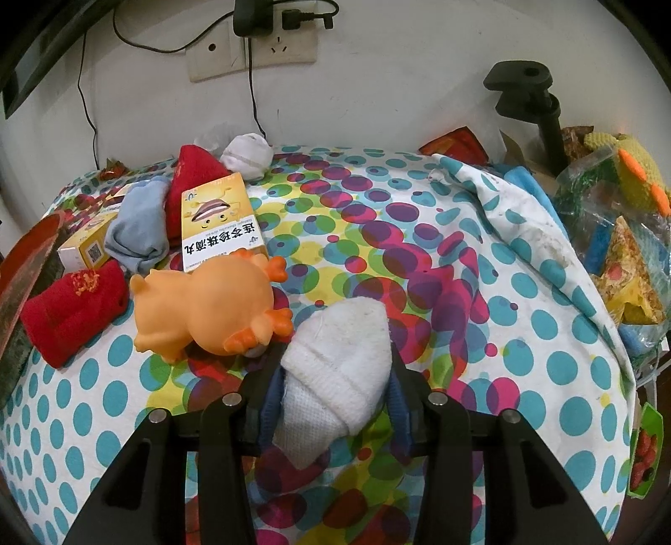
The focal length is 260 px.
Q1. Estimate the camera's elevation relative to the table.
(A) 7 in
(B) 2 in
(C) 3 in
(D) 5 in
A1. D

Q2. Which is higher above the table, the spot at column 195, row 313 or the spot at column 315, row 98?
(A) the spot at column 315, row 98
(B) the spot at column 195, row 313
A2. A

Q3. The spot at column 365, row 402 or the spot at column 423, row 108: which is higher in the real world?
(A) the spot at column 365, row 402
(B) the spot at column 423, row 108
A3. B

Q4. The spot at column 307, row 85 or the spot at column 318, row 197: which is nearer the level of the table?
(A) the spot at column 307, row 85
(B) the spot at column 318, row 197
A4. B

